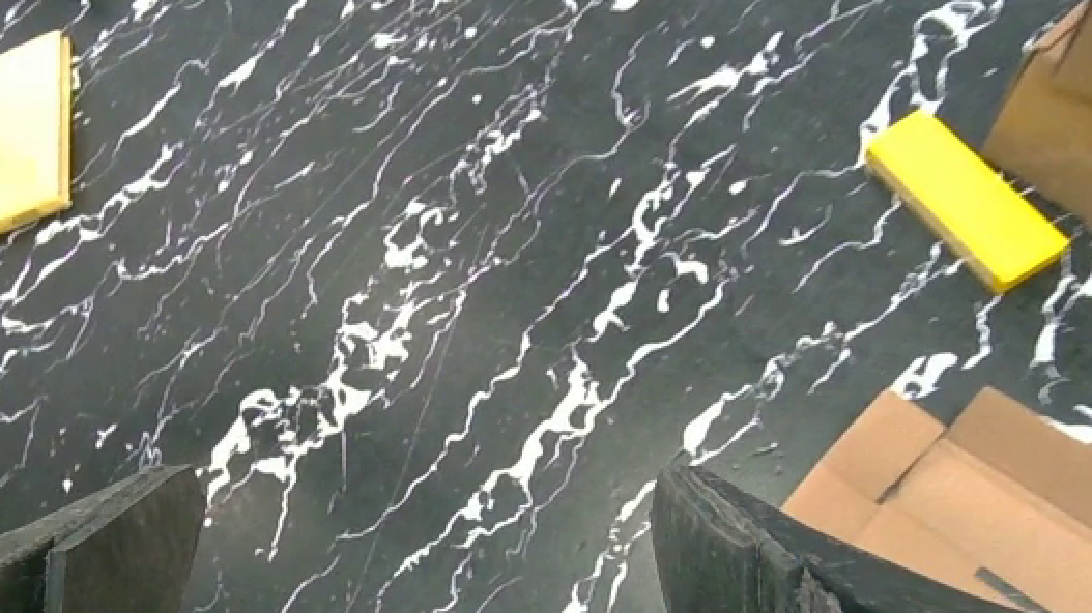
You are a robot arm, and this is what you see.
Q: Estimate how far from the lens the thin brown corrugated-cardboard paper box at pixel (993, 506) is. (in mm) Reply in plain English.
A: The thin brown corrugated-cardboard paper box at pixel (993, 506) is at a depth of 312 millimetres.
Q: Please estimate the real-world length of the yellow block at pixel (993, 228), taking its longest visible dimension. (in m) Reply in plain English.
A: End to end, the yellow block at pixel (993, 228) spans about 0.088 metres.
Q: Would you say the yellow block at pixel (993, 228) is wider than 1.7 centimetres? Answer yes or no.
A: yes
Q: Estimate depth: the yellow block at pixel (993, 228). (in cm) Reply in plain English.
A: The yellow block at pixel (993, 228) lies at roughly 33.7 centimetres from the camera.
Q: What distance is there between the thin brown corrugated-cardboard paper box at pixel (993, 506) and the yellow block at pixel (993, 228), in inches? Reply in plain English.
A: The thin brown corrugated-cardboard paper box at pixel (993, 506) and the yellow block at pixel (993, 228) are 4.6 inches apart.
